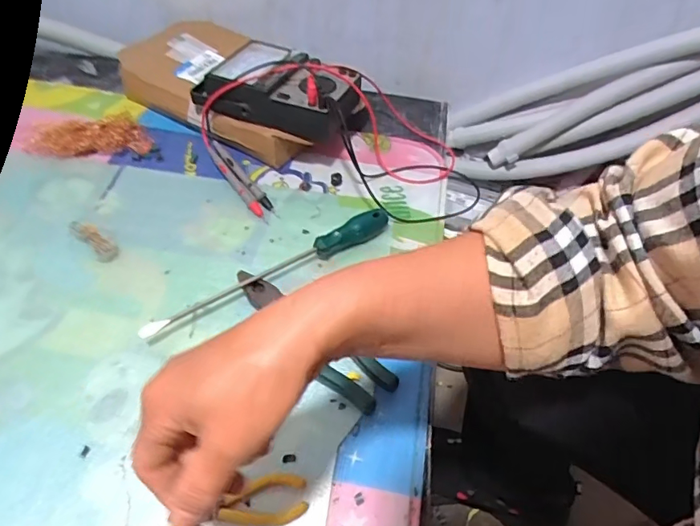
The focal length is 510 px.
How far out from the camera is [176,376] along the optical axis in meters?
0.259

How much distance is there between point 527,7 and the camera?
80.0 cm

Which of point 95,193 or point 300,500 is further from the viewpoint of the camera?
point 95,193

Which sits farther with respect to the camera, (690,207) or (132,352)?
(132,352)

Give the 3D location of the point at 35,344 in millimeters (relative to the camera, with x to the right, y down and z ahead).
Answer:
(-301, 79, 497)

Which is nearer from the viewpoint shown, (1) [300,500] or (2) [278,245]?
(1) [300,500]

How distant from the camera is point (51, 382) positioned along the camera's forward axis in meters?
0.474

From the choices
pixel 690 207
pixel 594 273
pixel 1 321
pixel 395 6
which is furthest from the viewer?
pixel 395 6

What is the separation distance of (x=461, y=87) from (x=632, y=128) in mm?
344

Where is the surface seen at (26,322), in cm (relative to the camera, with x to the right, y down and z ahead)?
(-32.0, 5.9, 51.4)

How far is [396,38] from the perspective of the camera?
35.63 inches

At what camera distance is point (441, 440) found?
70.3 centimetres

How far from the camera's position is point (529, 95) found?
0.836 m

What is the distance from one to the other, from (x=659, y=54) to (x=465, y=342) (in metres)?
0.666

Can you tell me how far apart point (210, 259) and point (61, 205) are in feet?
0.647

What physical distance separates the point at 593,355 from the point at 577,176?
0.638 meters

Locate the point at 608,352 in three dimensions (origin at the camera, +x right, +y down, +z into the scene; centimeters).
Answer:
(14.5, 5.0, 28.5)

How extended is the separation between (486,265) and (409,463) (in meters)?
0.236

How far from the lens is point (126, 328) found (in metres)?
0.512

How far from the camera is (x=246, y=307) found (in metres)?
0.526

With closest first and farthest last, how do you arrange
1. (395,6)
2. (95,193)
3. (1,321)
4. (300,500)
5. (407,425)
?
(300,500), (407,425), (1,321), (95,193), (395,6)

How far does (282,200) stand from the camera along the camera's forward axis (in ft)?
2.073

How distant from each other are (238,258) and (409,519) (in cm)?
31.7
